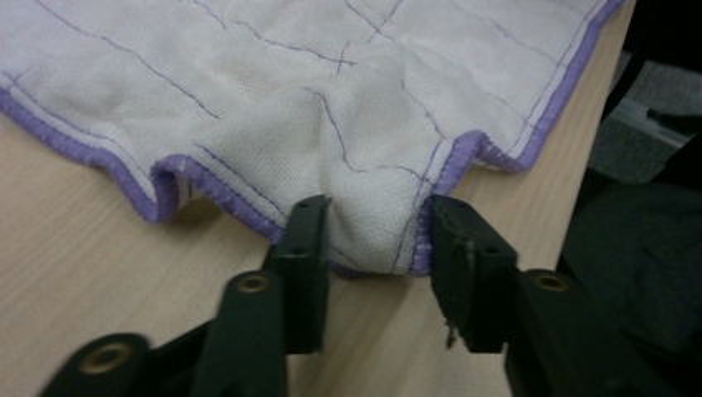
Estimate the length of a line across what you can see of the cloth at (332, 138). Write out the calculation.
True size ≈ 19.4 cm
Edges: (38, 138), (545, 138)
Size in pixels = 545 − 38 = 507 px
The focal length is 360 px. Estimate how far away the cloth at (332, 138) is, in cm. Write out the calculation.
Distance from the camera = focal length × true size ÷ size in pixels = 360 × 19.4 ÷ 507 = 13.8 cm
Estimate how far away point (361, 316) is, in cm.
11.2
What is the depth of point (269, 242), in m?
0.105
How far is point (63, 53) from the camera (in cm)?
14.4
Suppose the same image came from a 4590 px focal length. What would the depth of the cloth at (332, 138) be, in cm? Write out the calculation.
Distance from the camera = focal length × true size ÷ size in pixels = 4590 × 19.4 ÷ 507 = 175.6 cm
